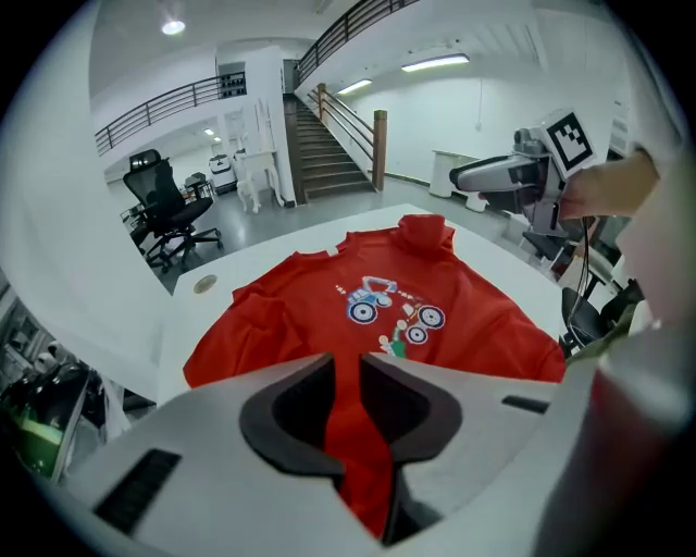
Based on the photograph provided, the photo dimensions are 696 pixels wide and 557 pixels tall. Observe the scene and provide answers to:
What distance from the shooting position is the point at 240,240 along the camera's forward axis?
1.504 m

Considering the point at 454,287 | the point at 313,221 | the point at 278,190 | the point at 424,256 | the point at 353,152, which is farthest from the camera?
the point at 353,152

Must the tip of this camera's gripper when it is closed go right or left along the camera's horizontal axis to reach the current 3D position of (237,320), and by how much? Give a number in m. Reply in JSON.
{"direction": "left", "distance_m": 0.138}

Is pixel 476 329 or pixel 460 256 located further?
pixel 460 256

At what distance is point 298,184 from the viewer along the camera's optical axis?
193.0 centimetres

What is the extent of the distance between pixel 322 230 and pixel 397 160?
397.9 cm

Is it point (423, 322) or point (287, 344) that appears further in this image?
point (423, 322)

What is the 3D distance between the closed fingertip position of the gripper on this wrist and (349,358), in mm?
90

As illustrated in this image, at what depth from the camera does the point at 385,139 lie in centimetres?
209.8

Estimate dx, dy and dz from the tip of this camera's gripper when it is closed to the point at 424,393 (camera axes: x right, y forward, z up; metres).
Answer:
(0.027, -0.050, 0.001)

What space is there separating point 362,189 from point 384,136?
3.063 ft

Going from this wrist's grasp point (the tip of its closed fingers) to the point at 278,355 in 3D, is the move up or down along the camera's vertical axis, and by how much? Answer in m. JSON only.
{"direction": "down", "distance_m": 0.032}

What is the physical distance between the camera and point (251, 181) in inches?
71.91

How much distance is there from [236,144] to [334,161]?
372.6 cm

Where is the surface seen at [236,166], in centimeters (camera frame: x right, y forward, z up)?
(-281.0, 330.2, 280.6)

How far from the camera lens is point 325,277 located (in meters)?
0.295

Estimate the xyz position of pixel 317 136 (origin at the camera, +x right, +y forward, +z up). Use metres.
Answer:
(-0.601, 2.766, 2.881)

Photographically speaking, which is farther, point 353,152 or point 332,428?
point 353,152

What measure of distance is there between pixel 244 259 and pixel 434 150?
3.136 meters

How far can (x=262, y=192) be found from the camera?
2.914 m

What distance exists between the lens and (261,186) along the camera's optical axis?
2892 mm

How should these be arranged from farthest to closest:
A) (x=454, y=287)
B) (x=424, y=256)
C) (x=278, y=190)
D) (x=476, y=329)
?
(x=278, y=190) → (x=424, y=256) → (x=454, y=287) → (x=476, y=329)

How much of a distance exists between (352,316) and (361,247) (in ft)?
0.596

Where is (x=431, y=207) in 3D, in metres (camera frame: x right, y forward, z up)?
(1.212, 2.102, 0.988)

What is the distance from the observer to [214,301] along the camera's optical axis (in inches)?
10.38

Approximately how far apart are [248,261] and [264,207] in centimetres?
232.5

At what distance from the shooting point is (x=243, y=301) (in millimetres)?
211
